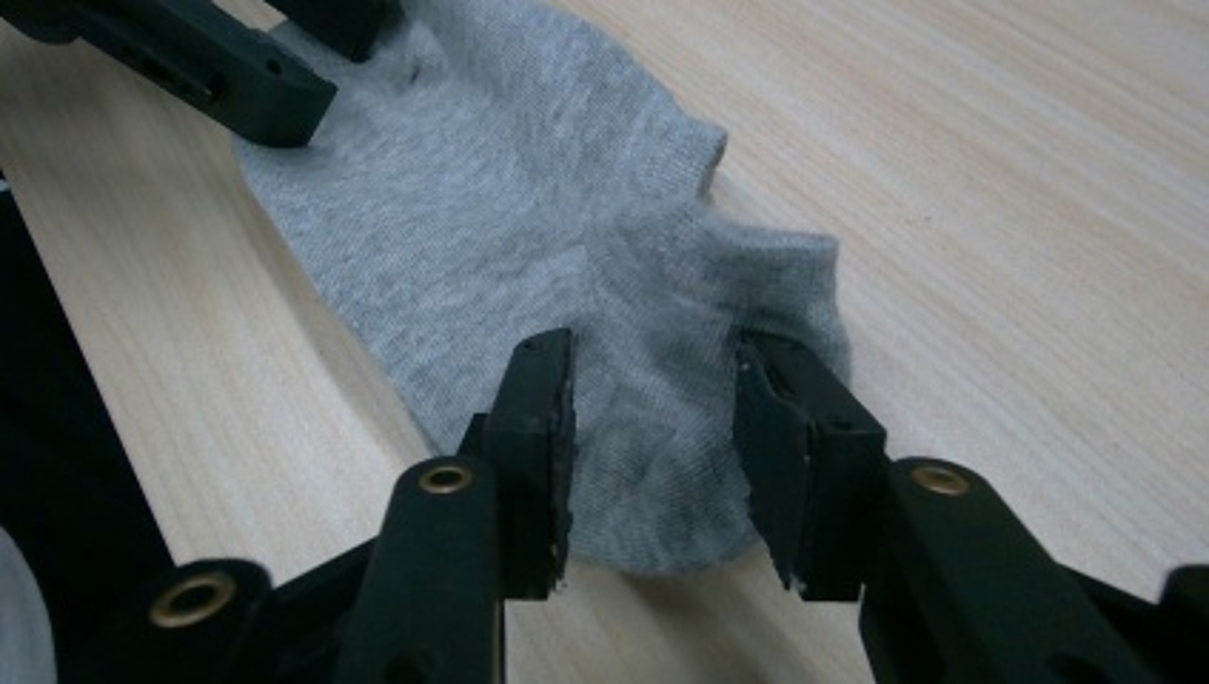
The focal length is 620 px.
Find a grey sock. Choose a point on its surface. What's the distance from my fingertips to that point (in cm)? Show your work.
Where the fingertips would meet: at (652, 377), depth ≈ 11.2 cm
Grey sock: at (489, 212), depth ≈ 12.7 cm
Ahead = object depth − fingertip depth = 12.7 − 11.2 = 1.5 cm
Right of the fingertips ≈ -3.2 cm
Down from the fingertips ≈ -3.3 cm
Straight-line distance = √(ahead² + right² + down²) = √(1.5² + (-3.2)² + (-3.3)²) = 4.8 cm
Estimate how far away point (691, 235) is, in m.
0.090
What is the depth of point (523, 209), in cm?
12.4
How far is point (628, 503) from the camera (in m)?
0.094
